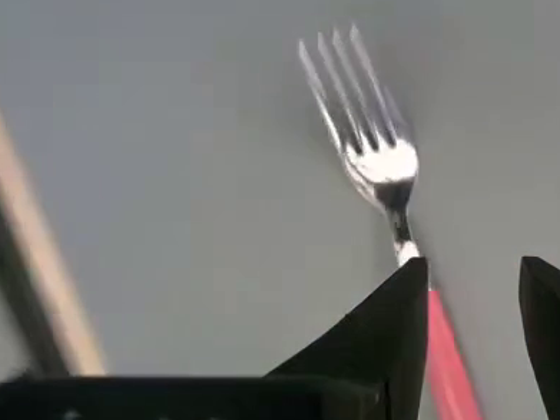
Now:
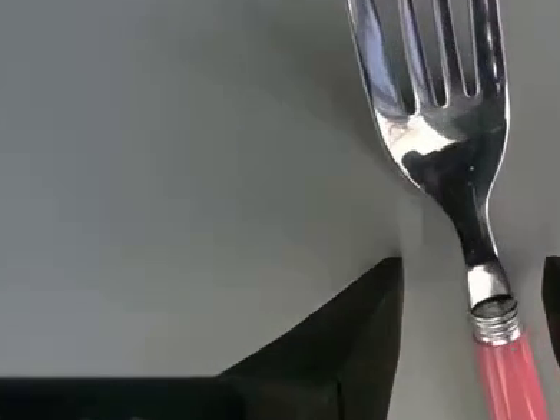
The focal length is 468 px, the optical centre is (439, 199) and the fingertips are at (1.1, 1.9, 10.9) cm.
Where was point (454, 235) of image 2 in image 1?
[389, 226]
